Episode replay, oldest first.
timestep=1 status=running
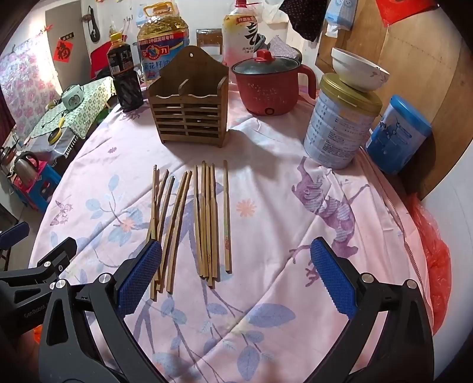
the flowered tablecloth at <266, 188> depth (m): 0.315
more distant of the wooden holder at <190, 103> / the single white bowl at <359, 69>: wooden holder
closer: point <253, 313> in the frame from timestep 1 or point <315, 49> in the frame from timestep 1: point <253, 313> in the frame from timestep 1
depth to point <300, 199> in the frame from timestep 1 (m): 0.304
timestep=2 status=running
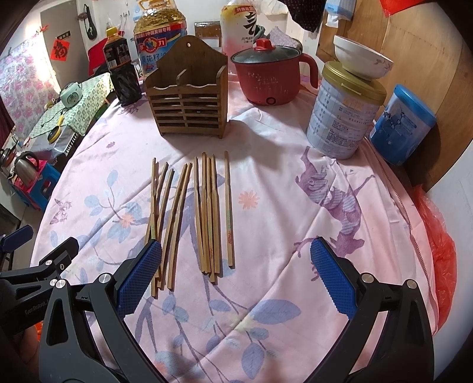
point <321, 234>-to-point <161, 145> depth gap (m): 0.098
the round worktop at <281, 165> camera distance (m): 0.322
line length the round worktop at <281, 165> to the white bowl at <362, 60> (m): 0.242
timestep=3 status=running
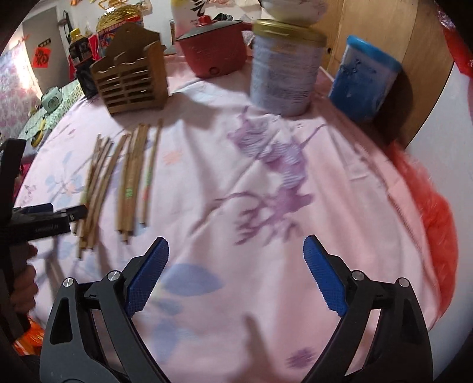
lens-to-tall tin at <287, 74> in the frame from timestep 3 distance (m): 0.245
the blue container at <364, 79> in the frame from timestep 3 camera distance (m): 0.239
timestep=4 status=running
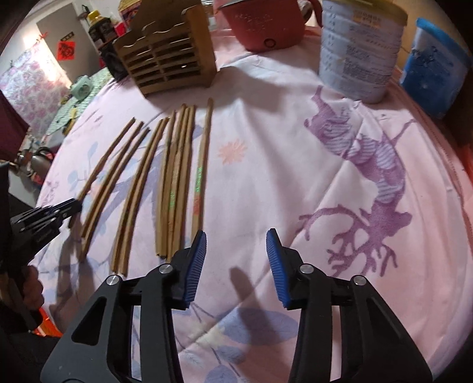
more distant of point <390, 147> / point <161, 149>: point <161, 149>
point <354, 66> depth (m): 0.163
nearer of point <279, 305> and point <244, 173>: point <279, 305>
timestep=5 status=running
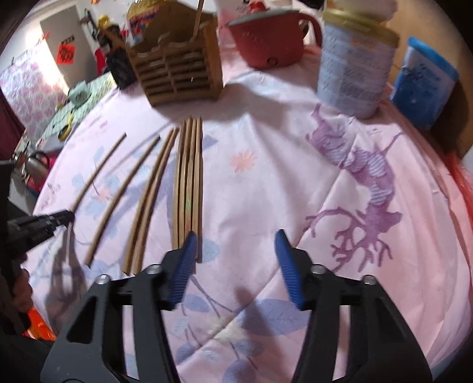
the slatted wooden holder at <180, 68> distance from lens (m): 0.235
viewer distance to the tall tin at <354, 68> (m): 0.177
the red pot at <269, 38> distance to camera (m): 0.258
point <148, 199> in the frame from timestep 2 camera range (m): 0.277
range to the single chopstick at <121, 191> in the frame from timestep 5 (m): 0.210
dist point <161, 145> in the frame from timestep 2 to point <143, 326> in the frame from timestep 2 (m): 0.331
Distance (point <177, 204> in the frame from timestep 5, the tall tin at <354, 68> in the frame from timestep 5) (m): 0.303
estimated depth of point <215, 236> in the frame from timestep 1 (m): 0.260
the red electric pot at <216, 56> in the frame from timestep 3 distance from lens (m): 0.326
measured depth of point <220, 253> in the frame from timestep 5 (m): 0.161
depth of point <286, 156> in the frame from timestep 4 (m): 0.178
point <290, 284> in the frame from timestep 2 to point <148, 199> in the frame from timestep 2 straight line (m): 0.252
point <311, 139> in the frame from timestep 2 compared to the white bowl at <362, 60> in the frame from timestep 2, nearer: white bowl at <362, 60> in the frame from timestep 2
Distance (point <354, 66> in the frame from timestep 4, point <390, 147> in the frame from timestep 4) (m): 0.120
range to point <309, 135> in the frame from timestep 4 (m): 0.186
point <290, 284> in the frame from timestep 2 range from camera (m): 0.210
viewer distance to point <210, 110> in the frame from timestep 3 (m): 0.316
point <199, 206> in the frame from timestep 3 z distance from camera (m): 0.212
